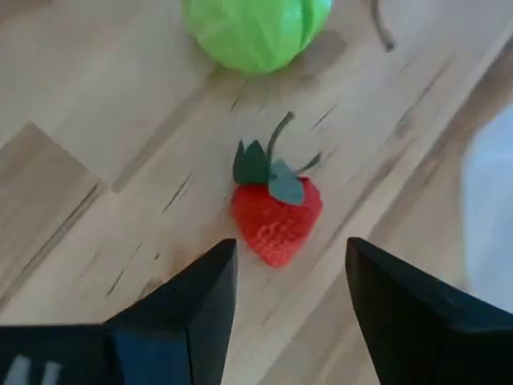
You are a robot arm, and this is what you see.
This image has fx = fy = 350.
**If the photo is trimmed a little at a time from the bottom, which of the strawberry at (277, 214) or the round green fruit at (254, 26) gets cut off first?**
the strawberry

**A curtain is raised over the photo from its bottom edge. Which of the round green fruit at (254, 26) or the strawberry at (277, 214) gets covered first?**
the strawberry

